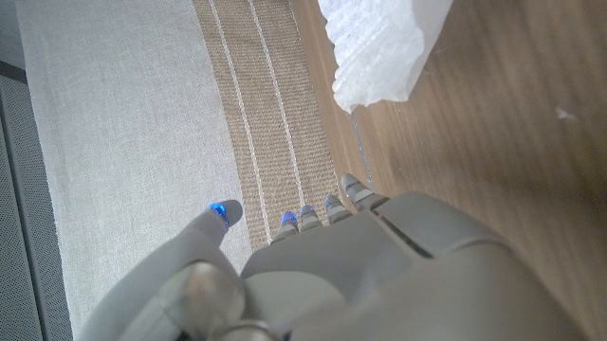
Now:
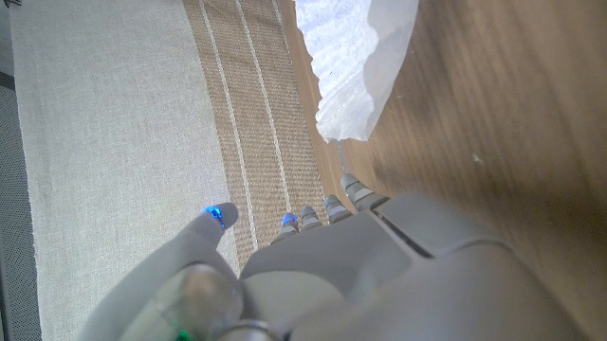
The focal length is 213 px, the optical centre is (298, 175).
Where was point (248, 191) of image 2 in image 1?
[259, 178]
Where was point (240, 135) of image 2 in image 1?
[249, 120]
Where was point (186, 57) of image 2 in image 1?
[191, 40]
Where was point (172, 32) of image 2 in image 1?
[175, 14]
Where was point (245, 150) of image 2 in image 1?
[254, 135]
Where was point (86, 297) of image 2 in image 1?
[108, 283]
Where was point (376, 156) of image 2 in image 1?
[403, 131]
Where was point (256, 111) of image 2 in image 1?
[265, 94]
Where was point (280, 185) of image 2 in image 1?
[291, 170]
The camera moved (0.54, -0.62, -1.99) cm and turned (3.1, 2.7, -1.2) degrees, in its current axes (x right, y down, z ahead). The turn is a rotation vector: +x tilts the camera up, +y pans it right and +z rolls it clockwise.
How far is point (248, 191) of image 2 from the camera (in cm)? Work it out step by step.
In image 1: (259, 178)
Lens distortion: small
Without the rotation = (259, 178) rotated by (-3.1, -2.7, 1.2) degrees = (248, 189)
Shift in y = 189 - 191 = -2 px, too small to triangulate
Depth ≈ 59.3 cm
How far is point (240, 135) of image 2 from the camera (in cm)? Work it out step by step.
In image 1: (249, 120)
Lens distortion: small
Without the rotation = (249, 120) rotated by (-3.1, -2.7, 1.2) degrees = (240, 130)
Shift in y = 130 - 135 = -5 px, too small to triangulate
Depth ≈ 61.1 cm
